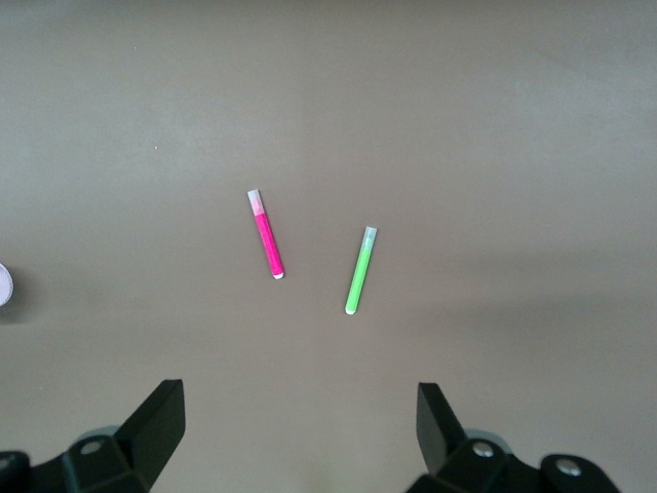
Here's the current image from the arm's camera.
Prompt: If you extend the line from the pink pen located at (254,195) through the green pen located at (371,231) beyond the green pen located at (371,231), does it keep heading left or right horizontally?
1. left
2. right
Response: 2. right

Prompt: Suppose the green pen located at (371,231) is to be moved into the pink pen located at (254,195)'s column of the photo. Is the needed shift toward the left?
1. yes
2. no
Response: 1. yes

